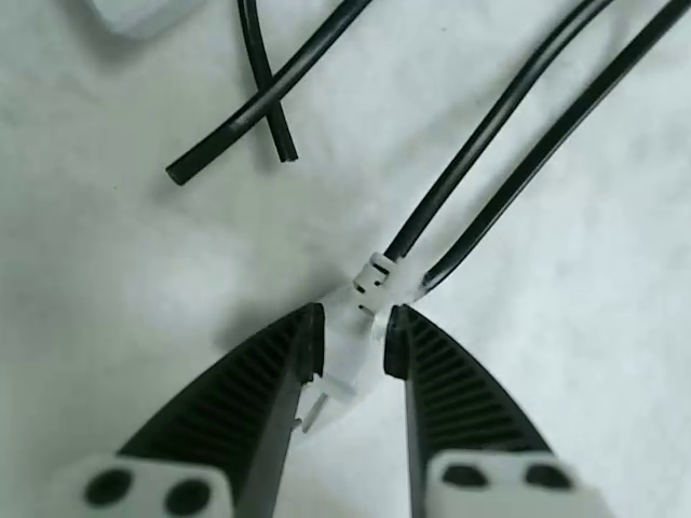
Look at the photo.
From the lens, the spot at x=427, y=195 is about 13 cm away.
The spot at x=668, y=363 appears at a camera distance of 16 cm.
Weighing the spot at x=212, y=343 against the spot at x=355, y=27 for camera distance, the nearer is the spot at x=355, y=27.
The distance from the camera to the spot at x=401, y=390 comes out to 17 cm.
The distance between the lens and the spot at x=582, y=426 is 17 cm.
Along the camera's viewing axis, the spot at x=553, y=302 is 15 cm out.
